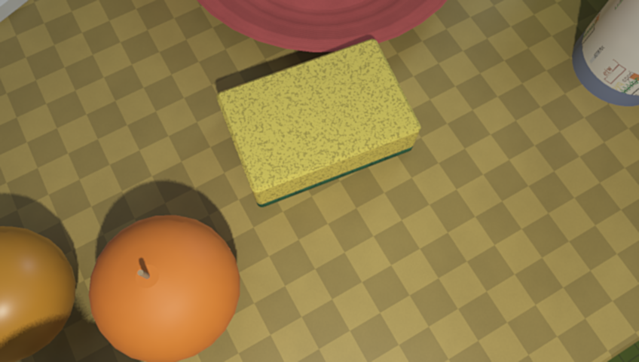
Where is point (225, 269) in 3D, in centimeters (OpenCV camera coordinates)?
(-4.7, 4.4, 26.3)

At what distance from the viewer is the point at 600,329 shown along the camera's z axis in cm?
30.4

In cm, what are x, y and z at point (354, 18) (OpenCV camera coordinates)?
(2.4, -11.1, 36.2)

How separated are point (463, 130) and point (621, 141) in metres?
0.102

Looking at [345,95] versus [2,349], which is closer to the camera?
[2,349]

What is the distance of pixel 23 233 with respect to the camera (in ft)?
0.897

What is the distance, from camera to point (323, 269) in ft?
1.031

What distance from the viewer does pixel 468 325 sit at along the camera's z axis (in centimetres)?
30.4

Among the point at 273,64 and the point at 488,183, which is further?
the point at 273,64

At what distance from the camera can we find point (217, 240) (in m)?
0.270

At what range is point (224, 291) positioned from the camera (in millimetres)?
259

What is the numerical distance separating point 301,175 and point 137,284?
0.349ft

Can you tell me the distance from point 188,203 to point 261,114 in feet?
0.237

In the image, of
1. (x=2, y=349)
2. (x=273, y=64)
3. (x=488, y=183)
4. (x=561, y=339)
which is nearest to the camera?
(x=2, y=349)

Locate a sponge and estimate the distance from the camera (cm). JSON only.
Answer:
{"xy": [318, 121], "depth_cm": 31.0}

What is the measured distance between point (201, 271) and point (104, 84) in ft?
0.571

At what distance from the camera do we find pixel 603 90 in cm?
34.5

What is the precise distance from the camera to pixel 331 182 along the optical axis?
0.332 m
